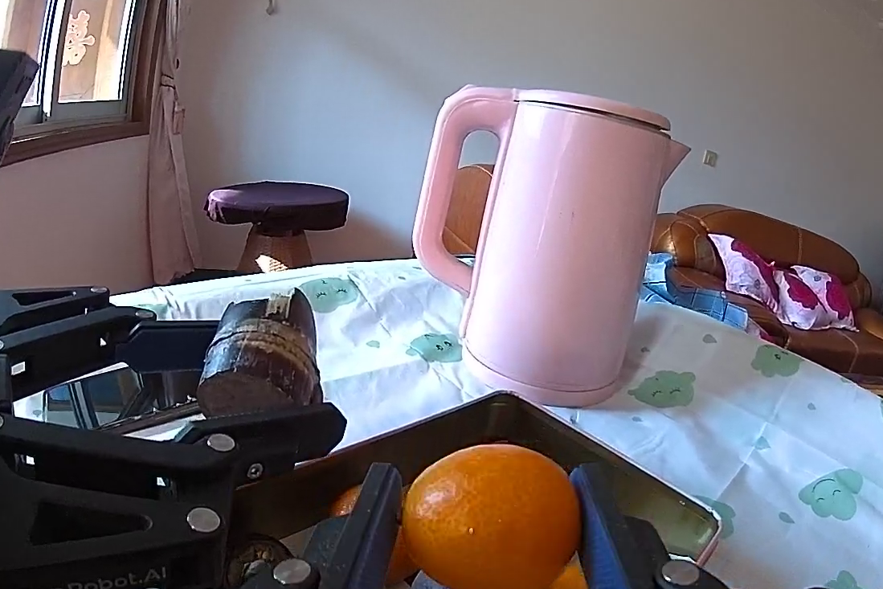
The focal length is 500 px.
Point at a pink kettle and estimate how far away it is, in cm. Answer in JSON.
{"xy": [580, 171], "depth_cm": 31.7}
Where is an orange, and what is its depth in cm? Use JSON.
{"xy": [491, 523], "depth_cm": 9.4}
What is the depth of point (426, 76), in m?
2.119
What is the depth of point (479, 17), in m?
2.031
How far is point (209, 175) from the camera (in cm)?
207.7
